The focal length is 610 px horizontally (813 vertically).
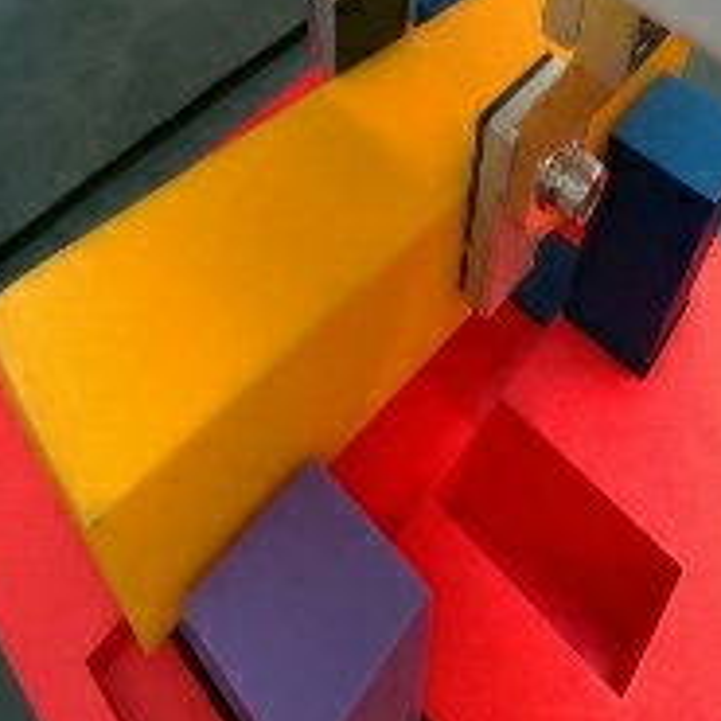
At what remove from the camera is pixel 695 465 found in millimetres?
174

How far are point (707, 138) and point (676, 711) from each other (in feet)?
0.360

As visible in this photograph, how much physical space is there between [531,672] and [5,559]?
0.461 feet

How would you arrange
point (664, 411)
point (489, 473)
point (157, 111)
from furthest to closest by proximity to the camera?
point (157, 111), point (489, 473), point (664, 411)

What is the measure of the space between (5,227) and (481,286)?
0.253m

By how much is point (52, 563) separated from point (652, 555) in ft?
0.538

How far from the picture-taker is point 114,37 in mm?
308

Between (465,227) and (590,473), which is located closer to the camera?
(465,227)

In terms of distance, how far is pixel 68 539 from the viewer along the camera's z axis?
171mm

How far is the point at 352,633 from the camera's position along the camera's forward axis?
100 mm

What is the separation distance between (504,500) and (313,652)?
0.123 metres

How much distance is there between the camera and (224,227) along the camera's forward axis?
0.106 m

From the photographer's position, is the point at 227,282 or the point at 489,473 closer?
the point at 227,282

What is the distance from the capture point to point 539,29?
0.485ft

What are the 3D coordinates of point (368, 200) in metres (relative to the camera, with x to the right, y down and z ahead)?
(0.002, -0.022, 0.113)

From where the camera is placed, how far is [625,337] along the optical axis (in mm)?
185

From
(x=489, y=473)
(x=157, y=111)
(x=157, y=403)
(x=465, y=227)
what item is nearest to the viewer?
(x=157, y=403)

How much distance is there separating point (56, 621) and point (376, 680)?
0.103m

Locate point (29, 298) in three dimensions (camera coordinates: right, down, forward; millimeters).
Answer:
(-51, -7, 96)

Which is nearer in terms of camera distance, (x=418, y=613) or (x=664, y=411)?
(x=418, y=613)

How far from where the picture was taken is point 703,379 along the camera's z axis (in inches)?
7.38

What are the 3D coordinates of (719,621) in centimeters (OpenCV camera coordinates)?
(9.3, 5.1, 15.5)

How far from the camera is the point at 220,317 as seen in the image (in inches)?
3.79
